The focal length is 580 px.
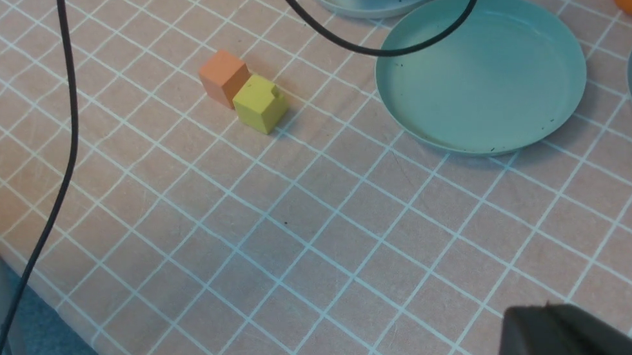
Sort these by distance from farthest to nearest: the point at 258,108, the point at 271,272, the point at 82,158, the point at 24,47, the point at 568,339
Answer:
1. the point at 24,47
2. the point at 82,158
3. the point at 258,108
4. the point at 271,272
5. the point at 568,339

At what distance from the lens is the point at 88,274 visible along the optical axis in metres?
0.518

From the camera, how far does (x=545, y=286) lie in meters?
0.462

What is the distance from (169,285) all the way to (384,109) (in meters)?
0.260

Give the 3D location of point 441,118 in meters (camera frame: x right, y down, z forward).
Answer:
(0.117, -0.055, 0.553)

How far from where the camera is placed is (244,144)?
0.569 m

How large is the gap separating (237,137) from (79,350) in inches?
37.44

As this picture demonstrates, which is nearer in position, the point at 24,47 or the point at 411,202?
the point at 411,202

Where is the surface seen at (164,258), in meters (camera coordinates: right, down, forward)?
(-0.135, 0.072, 0.517)

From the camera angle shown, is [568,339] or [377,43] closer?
[568,339]

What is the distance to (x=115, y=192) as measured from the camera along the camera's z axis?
56.0 centimetres

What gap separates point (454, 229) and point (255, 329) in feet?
0.615

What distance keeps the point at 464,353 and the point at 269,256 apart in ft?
0.587

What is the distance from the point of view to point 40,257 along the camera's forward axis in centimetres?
53.3

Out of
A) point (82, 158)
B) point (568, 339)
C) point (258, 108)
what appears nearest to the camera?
point (568, 339)

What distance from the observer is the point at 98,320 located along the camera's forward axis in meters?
0.495

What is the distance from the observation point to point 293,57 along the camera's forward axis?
618mm

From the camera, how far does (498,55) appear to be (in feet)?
1.909

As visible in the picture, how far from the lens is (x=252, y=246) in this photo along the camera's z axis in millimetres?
512

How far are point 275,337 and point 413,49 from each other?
0.304m

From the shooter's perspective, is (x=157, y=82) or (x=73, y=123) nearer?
(x=73, y=123)

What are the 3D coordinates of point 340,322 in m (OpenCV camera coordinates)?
(0.020, 0.117, 0.467)

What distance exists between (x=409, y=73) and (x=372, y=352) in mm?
277
